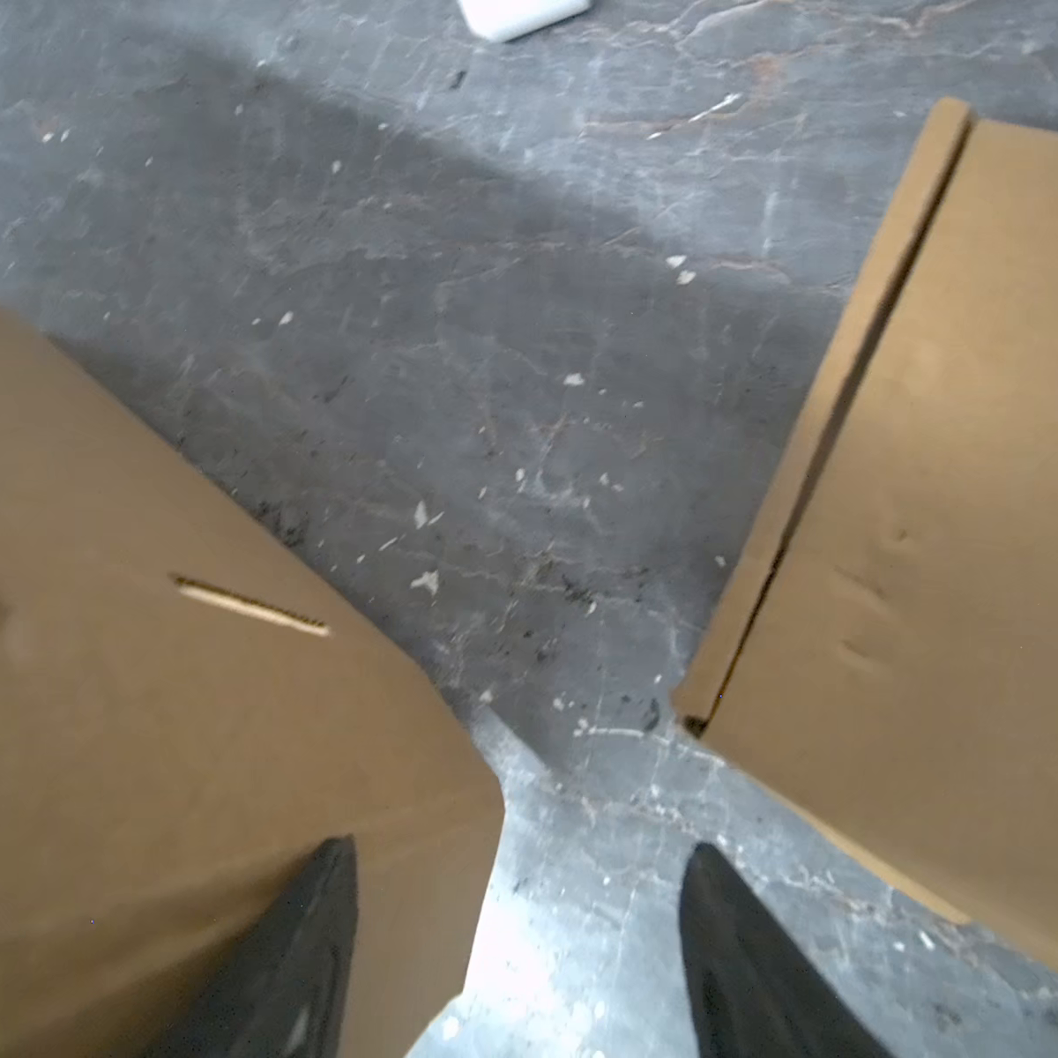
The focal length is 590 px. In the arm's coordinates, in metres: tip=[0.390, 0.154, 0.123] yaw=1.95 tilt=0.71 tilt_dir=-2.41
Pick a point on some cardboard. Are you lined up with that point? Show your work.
Cardboard: pixel (1057, 655)
Where the gripper would land if lowered vertically: (604, 756)
Error right in the picture ≈ 0.103 m
Error up in the picture ≈ 0.031 m
Picture right, in the arm's axes = (cos(yaw), sin(yaw)) = (cos(1.95), sin(1.95)) = (-0.370, 0.929)
Picture up, in the arm's axes = (-sin(yaw), cos(yaw)) = (-0.929, -0.370)
Move = error right · picture right + error up · picture up = 0.103 · (-0.370, 0.929) + 0.031 · (-0.929, -0.370) = (-0.067, 0.084) m
Target = tip + move = (0.390, 0.154) + (-0.067, 0.084) = (0.323, 0.238) m
Length of the move = √((-0.067)² + 0.084²) = 0.107 m
Lined up (within 0.02 m)? 0.107 ≥ 0.02, so no
